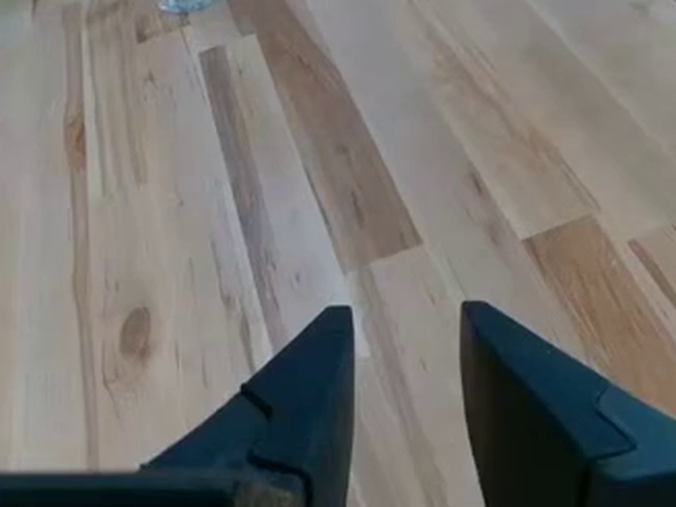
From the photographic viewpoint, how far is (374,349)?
312mm

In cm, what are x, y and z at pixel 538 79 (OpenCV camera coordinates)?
(12.1, -10.5, 39.5)

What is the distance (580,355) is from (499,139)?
0.137m

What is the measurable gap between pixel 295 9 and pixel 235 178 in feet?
0.552

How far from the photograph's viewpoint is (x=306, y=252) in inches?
13.96

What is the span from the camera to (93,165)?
1.415 feet

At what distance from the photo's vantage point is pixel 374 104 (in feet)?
1.349

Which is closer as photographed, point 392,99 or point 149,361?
point 149,361

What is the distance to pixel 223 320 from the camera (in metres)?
0.340

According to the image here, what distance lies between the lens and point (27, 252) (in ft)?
1.304

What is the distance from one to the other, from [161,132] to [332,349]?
0.381m

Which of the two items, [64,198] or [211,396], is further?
[64,198]

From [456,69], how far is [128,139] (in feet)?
0.717

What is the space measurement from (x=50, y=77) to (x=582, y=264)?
0.410m

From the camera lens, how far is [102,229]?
395mm

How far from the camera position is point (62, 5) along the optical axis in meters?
0.567

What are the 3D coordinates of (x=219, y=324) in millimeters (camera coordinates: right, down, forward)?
(-59, 35, 338)

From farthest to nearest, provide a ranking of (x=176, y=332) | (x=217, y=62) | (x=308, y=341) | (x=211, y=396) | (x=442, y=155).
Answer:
1. (x=217, y=62)
2. (x=442, y=155)
3. (x=176, y=332)
4. (x=211, y=396)
5. (x=308, y=341)

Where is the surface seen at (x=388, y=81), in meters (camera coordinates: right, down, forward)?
(0.032, -0.110, 0.422)

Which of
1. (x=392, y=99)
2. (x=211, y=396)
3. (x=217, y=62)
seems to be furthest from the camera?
(x=217, y=62)

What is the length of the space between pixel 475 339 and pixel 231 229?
0.293 meters

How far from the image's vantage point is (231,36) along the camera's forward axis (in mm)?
487

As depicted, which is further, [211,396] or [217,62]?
[217,62]
